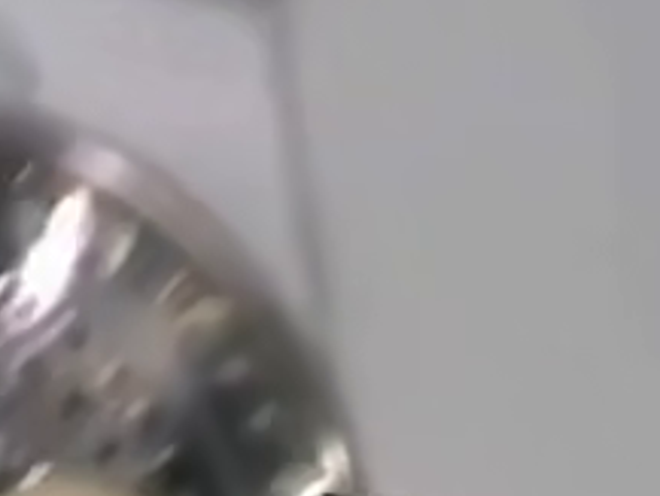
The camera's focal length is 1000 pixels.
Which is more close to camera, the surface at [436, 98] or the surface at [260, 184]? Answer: the surface at [436, 98]
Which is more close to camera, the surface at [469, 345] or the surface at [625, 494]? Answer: the surface at [625, 494]
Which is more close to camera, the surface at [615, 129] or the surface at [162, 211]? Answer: the surface at [162, 211]
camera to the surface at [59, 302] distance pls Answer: about 39.8 cm
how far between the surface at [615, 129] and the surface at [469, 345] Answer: about 12.8 cm
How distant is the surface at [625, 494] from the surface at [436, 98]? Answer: about 26.6 cm
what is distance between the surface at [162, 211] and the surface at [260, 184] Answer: about 36.4 cm
